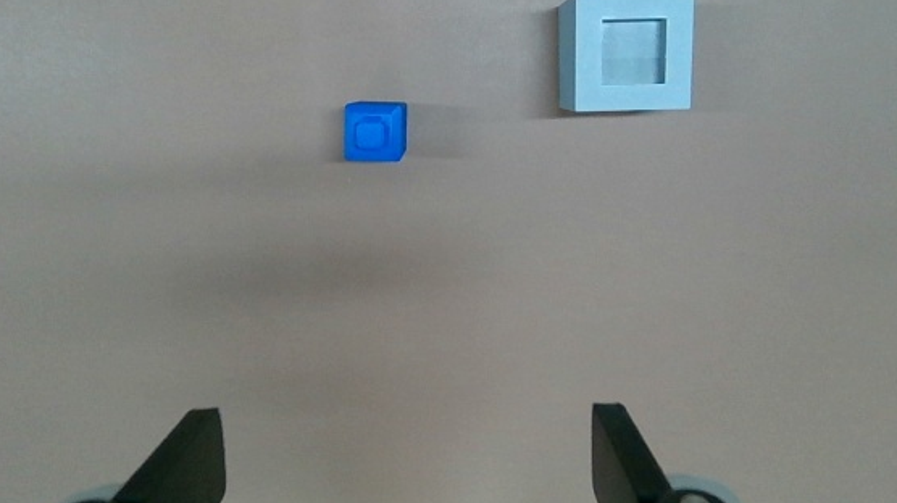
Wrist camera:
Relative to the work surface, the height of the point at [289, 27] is 0 cm.
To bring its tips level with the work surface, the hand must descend 42 cm.
